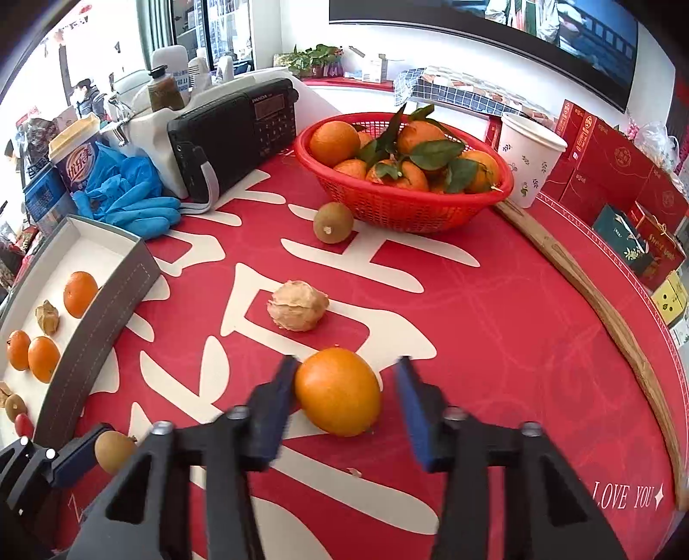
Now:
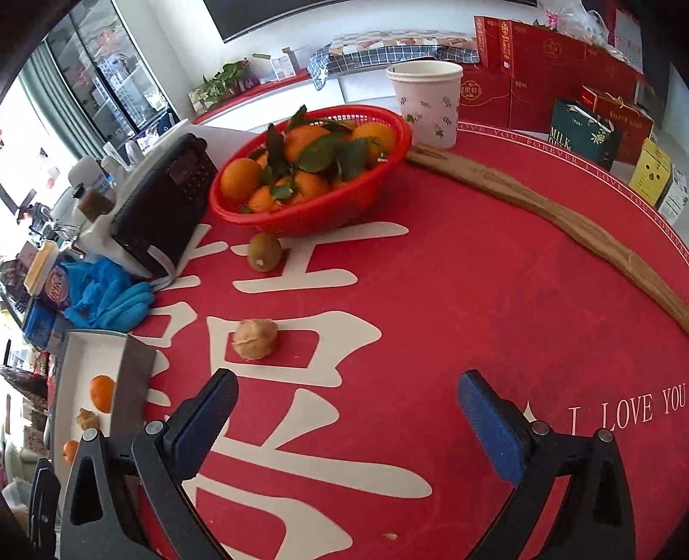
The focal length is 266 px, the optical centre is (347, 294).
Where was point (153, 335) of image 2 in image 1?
[163, 257]
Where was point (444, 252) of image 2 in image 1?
[506, 298]
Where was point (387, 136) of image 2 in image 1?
[495, 171]
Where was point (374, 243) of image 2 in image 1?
[445, 263]
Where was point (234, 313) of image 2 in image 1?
[272, 271]
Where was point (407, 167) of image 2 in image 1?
[489, 209]
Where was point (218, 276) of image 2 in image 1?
[262, 227]
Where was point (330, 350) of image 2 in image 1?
[378, 351]
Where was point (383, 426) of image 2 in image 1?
[412, 449]
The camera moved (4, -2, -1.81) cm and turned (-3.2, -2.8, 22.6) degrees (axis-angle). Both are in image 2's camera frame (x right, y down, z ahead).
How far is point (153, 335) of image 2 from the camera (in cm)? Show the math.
In image 1: (163, 257)
Lens distortion: too large to triangulate
Depth by eye ≈ 19.7 cm
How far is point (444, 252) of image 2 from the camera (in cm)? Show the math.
In image 1: (506, 298)
Lens distortion: too large to triangulate
Depth by eye ≈ 16.4 cm
